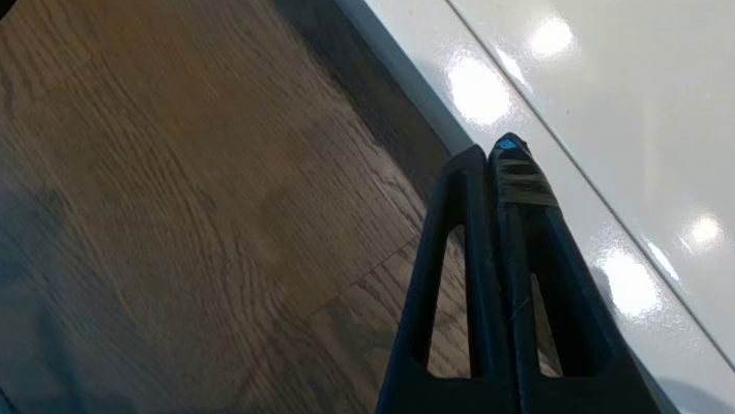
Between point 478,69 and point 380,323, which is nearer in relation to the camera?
point 478,69

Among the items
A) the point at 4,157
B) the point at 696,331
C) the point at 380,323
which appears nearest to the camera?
the point at 696,331

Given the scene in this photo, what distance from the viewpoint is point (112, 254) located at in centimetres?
63.3

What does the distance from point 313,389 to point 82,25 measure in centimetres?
39.9

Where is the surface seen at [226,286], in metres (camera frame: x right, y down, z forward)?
(-0.127, 0.071, 0.615)

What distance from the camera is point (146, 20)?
632 mm

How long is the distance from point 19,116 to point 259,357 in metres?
0.32

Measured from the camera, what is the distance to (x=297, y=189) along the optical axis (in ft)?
1.99

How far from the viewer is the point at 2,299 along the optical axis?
25.55 inches

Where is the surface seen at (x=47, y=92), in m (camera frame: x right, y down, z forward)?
(-0.299, -0.107, 0.647)

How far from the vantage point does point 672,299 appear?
15.9 centimetres

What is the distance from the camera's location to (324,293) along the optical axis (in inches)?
23.63

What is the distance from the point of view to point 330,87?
0.60 metres

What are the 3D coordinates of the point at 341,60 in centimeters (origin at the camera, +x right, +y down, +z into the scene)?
(-2.4, -13.2, 60.0)

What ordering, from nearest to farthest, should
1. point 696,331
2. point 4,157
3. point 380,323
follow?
point 696,331, point 380,323, point 4,157

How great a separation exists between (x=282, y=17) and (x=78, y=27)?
19.5 cm

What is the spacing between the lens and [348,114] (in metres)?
0.60

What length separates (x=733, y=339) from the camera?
15.7cm

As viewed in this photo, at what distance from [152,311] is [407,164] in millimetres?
268

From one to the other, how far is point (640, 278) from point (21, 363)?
0.63 m

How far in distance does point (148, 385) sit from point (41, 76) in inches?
12.00

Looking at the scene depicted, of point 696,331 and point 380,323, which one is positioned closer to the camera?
point 696,331

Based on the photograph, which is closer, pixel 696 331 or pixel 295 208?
pixel 696 331
